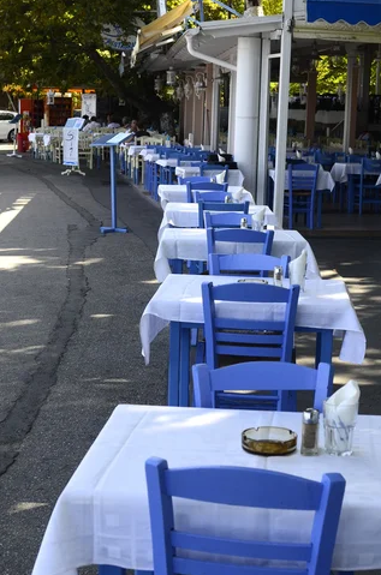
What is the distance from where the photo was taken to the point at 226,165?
53.2ft

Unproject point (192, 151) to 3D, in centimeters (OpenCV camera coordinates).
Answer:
(5, -264, 2027)

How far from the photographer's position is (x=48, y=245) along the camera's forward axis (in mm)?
13693

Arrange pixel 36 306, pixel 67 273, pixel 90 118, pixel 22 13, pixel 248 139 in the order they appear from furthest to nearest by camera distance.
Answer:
pixel 90 118 > pixel 22 13 > pixel 248 139 > pixel 67 273 > pixel 36 306

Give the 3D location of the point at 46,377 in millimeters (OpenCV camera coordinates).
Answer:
(-1021, 638, 7400)

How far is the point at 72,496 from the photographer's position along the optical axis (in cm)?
310

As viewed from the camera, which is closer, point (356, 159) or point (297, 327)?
point (297, 327)

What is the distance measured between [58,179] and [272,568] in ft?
73.5

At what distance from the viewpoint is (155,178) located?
1982 cm

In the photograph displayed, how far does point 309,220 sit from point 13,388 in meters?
9.00

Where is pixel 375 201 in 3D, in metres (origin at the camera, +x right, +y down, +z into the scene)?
(3.08, -1.44, 17.40)

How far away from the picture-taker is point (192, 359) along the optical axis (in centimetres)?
776

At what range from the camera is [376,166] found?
55.8ft

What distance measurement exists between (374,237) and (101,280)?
17.5ft

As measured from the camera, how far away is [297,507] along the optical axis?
2.73 meters

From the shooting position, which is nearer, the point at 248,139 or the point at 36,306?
the point at 36,306

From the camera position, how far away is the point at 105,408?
666 centimetres

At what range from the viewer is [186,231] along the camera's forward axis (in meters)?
9.07

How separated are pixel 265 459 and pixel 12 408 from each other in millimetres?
3547

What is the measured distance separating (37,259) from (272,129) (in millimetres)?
14285

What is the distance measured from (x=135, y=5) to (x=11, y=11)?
3.70 metres

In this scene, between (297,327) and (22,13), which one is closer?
(297,327)

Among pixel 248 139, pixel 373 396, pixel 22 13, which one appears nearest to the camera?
pixel 373 396
